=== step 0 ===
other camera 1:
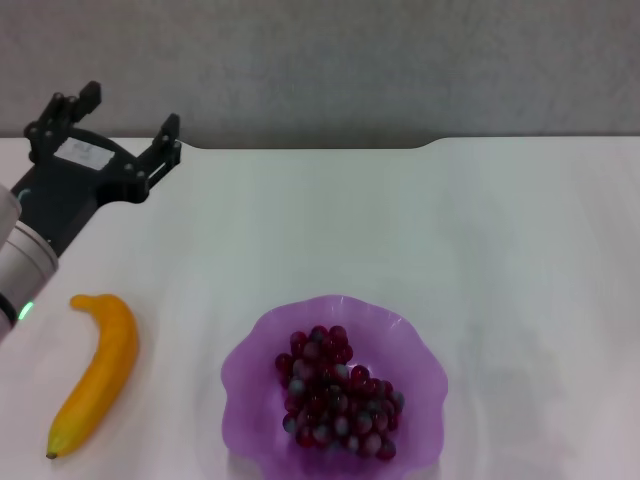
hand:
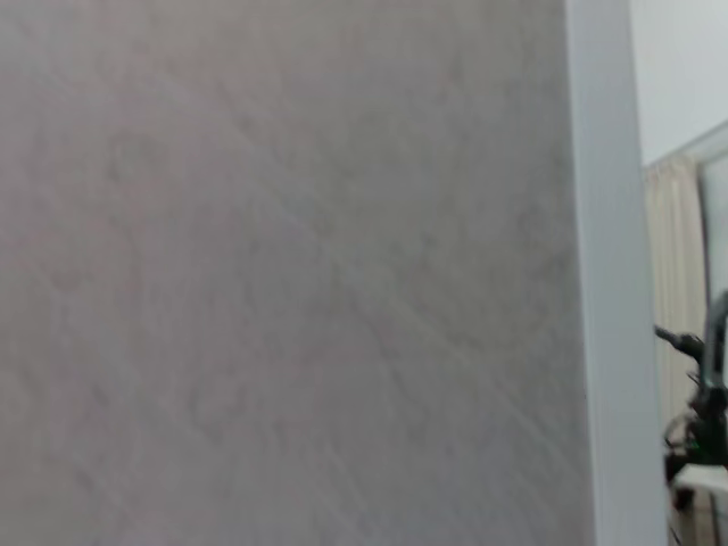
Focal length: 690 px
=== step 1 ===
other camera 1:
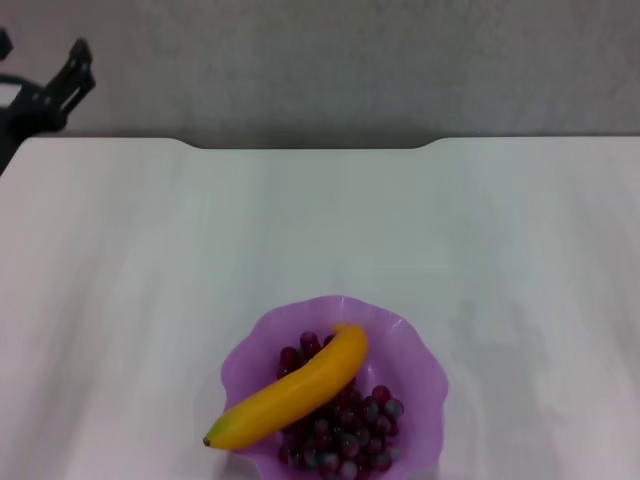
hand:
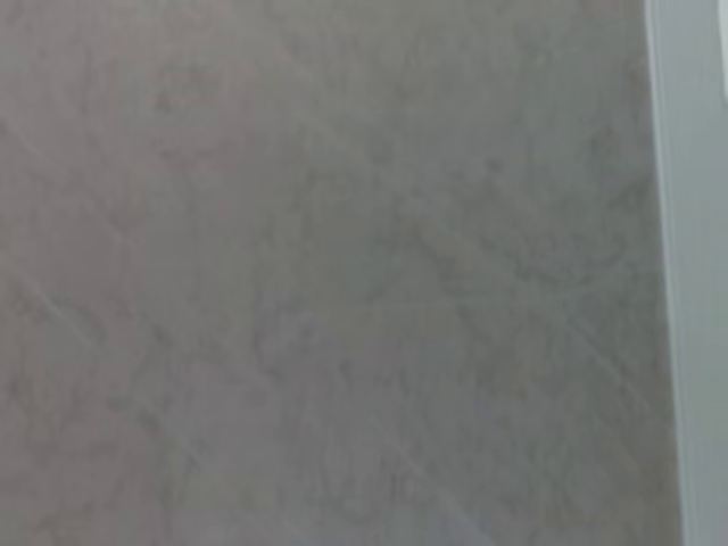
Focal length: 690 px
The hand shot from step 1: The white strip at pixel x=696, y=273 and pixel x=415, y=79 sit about twenty-five centimetres from each other.
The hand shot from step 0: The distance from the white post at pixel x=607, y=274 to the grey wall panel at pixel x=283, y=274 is twenty-six centimetres.
